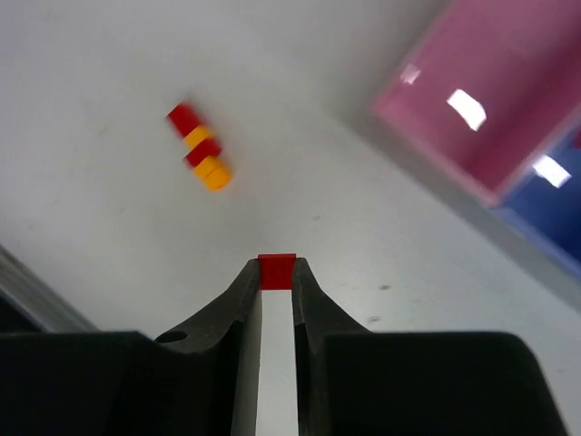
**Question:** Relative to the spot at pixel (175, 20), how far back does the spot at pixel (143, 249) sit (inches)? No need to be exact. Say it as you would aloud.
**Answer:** two inches

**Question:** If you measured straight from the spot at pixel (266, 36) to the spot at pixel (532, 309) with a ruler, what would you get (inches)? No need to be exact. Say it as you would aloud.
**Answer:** ten inches

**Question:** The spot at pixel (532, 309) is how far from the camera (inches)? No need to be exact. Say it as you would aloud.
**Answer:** nine inches

